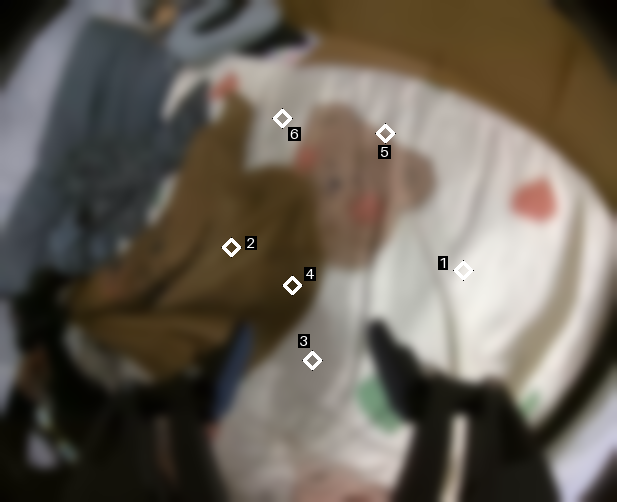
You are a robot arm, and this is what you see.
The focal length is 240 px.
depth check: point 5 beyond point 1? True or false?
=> true
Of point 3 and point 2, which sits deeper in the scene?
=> point 2
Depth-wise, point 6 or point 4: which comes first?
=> point 4
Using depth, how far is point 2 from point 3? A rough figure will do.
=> 165 mm
